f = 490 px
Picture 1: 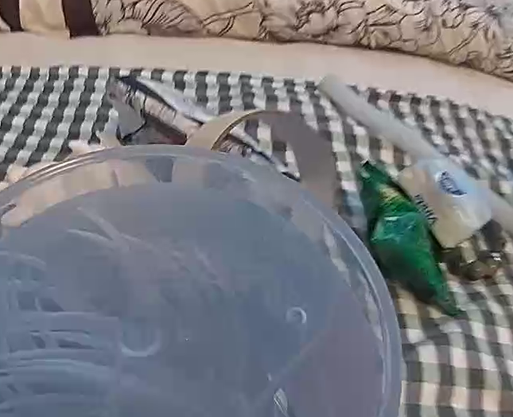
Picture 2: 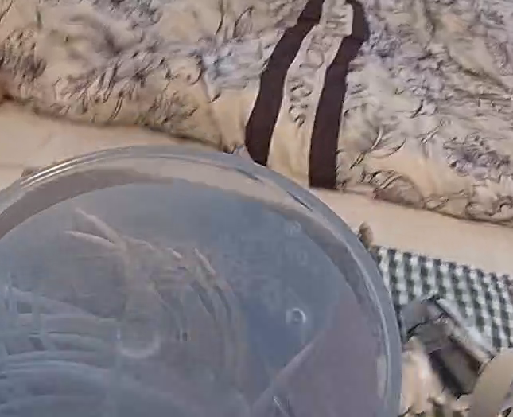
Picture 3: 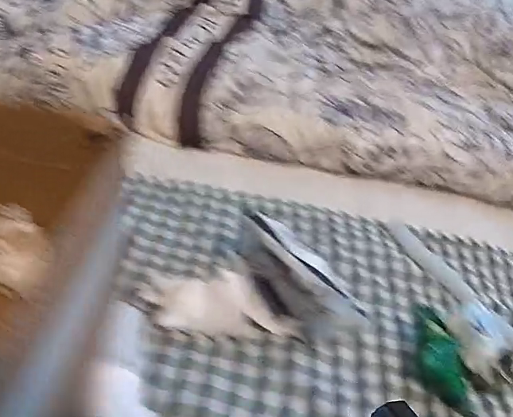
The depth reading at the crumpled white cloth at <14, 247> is 31.6 centimetres.
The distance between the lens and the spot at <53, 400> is 21.2 centimetres.
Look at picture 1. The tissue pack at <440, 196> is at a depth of 25.7 centimetres.
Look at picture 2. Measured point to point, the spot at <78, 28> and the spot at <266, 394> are 72.0 centimetres apart.
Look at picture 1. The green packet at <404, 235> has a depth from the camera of 24.9 centimetres.
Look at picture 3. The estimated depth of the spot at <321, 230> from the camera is 48.9 centimetres.
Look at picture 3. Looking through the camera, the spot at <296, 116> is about 60.4 centimetres away.
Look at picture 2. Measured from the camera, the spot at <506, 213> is 59.5 centimetres away.
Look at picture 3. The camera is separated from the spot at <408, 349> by 37.4 centimetres.
